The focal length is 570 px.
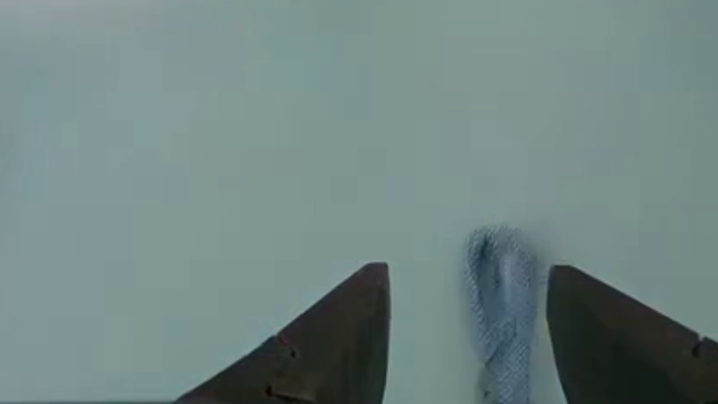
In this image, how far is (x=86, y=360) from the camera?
249 millimetres

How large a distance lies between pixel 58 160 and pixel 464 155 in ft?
0.681

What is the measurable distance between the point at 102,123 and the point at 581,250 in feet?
0.837

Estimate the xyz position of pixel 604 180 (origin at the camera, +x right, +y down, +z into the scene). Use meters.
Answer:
(0.126, -0.011, 0.278)

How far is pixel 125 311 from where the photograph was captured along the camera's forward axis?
260 millimetres

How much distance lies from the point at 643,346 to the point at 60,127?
0.320m

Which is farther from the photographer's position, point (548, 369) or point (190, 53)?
point (190, 53)

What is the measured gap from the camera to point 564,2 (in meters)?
0.343

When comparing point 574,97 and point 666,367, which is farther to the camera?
point 574,97

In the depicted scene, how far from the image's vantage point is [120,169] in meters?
0.300

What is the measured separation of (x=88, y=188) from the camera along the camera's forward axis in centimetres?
29.5

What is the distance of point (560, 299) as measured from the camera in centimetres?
9.4

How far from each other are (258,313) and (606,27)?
0.260 metres

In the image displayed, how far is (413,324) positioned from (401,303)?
0.036 ft

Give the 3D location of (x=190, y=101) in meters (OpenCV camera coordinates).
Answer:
(-0.091, -0.055, 0.320)

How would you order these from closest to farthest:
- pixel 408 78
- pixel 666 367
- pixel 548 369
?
pixel 666 367 → pixel 548 369 → pixel 408 78

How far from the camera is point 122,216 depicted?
285 millimetres

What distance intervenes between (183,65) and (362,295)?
279mm

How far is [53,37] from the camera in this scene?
0.352 m

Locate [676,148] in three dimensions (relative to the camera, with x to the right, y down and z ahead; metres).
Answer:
(0.169, -0.028, 0.284)

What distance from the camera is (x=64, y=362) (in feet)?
0.819

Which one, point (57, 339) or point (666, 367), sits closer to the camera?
point (666, 367)

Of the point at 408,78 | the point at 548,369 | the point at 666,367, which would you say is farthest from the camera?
the point at 408,78
